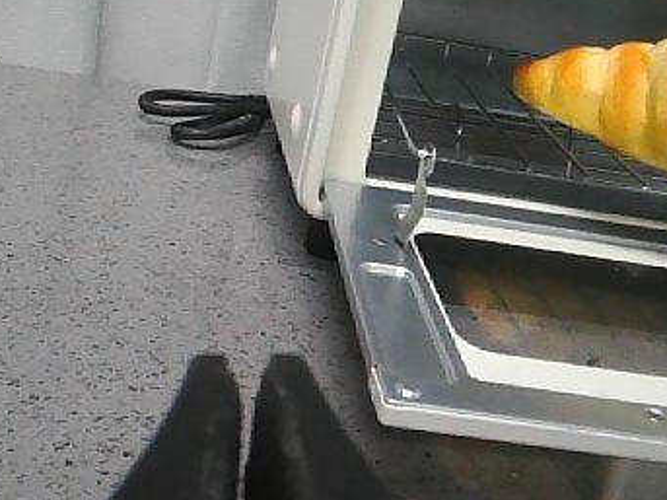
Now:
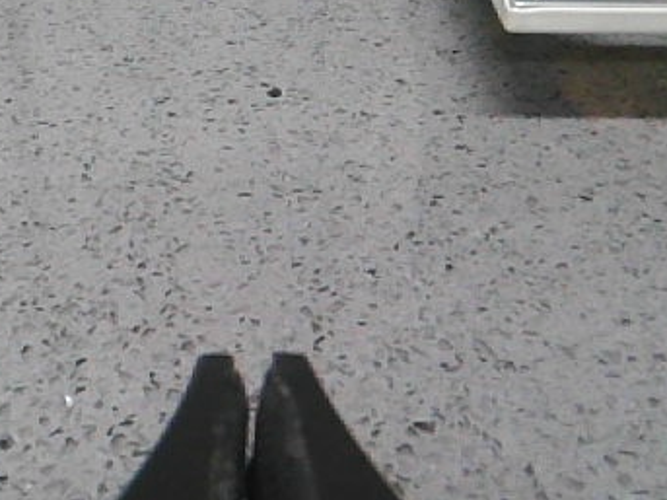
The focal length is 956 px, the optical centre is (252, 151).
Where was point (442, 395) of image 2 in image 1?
out of view
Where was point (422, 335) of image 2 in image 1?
out of view
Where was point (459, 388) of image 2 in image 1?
out of view
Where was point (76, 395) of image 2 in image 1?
out of view
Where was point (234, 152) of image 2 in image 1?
out of view
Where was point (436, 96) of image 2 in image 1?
hidden
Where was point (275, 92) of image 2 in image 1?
hidden
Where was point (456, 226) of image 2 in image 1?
out of view
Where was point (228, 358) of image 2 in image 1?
on the gripper
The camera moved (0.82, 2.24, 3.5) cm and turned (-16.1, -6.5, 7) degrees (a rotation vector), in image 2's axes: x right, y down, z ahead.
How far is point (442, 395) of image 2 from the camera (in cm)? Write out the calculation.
In image 1: out of view, so can't triangulate
Estimated depth ≈ 17.7 cm
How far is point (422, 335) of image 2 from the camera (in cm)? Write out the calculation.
In image 1: out of view, so can't triangulate
Estimated depth ≈ 18.9 cm
